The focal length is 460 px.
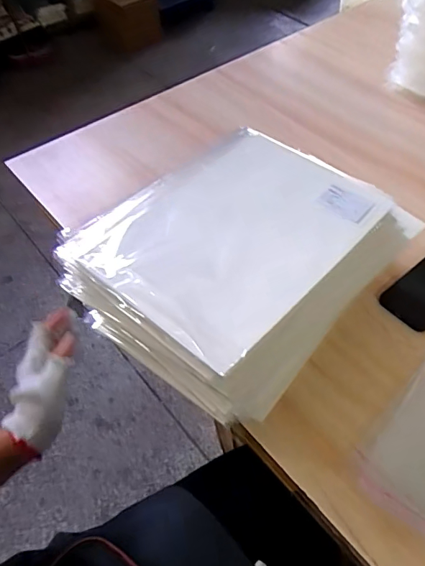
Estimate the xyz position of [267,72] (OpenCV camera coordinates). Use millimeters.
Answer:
(114, -425, 945)

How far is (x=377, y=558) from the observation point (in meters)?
0.43

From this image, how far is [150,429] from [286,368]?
0.97 metres

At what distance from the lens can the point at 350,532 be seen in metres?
0.45

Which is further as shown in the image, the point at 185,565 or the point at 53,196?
the point at 53,196

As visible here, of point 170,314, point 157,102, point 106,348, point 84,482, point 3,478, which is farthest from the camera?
point 106,348

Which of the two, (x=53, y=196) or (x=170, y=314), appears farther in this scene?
(x=53, y=196)

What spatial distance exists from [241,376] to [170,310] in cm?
9.1

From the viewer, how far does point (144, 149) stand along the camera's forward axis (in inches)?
34.42

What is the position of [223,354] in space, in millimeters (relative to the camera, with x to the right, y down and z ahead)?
(10, 63, 401)

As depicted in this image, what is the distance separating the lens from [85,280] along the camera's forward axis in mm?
510

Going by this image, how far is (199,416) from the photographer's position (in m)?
1.36

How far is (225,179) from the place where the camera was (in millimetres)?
567

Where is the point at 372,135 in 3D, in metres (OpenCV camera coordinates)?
(0.294, -0.269, 0.827)

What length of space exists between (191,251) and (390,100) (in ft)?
2.05

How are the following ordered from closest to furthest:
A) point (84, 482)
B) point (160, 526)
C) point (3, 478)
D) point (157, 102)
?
point (3, 478)
point (160, 526)
point (157, 102)
point (84, 482)

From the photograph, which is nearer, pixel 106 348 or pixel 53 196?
pixel 53 196

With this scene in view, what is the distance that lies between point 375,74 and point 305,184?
51.5cm

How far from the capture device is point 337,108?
0.87m

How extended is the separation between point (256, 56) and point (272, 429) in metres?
0.82

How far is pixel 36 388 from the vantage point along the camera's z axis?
0.51m

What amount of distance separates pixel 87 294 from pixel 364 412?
0.34m

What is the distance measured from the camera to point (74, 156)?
0.87m
